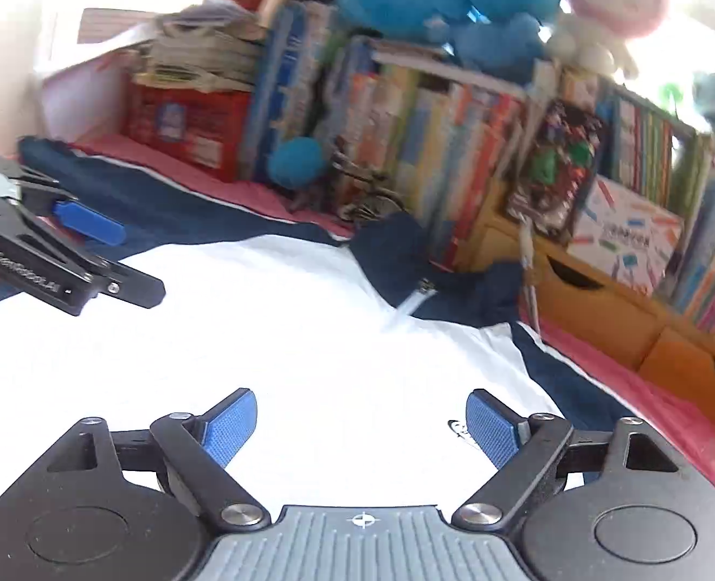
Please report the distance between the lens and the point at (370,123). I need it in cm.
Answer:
approx. 50.3 centimetres
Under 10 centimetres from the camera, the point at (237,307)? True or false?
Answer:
false
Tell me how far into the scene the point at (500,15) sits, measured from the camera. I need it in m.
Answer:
approx. 0.387 metres
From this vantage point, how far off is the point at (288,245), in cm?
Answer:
approx. 38.4 centimetres
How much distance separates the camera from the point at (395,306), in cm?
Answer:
approx. 36.1 centimetres
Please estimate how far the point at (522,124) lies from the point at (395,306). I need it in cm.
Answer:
approx. 27.0 centimetres
